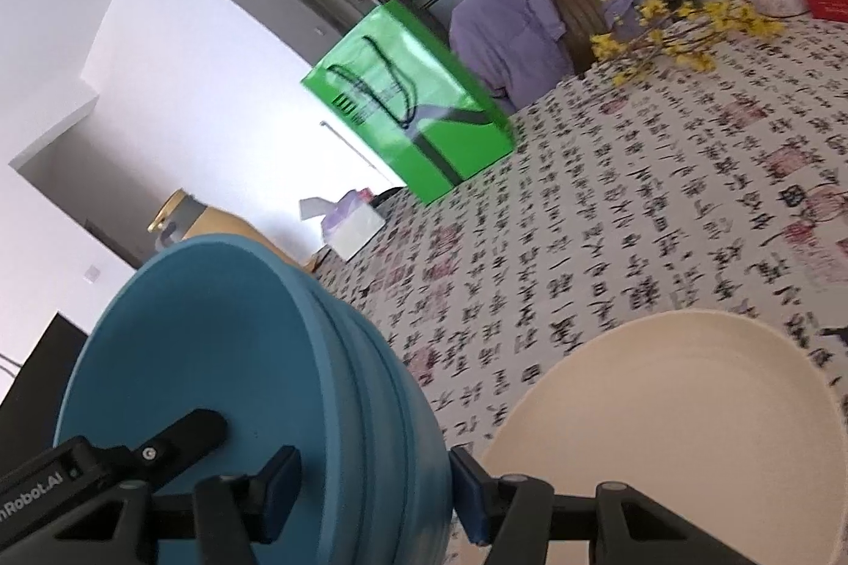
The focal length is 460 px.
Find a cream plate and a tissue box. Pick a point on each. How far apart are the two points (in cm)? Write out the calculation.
Cream plate: at (676, 446), depth ≈ 20.5 cm
Tissue box: at (349, 223), depth ≈ 76.8 cm
Gap across the image ≈ 34.0 cm
Depth gap = 76.8 - 20.5 = 56.3 cm
Total distance = sqrt(gap across the image^2 + depth gap^2) = sqrt(34.0^2 + 56.3^2) = 65.8 cm
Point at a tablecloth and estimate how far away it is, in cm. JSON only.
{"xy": [615, 214], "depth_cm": 34.9}
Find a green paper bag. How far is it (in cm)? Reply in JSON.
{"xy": [413, 110], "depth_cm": 57.9}
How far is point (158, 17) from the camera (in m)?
2.284
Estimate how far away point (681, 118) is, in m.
0.339
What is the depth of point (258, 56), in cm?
248.7
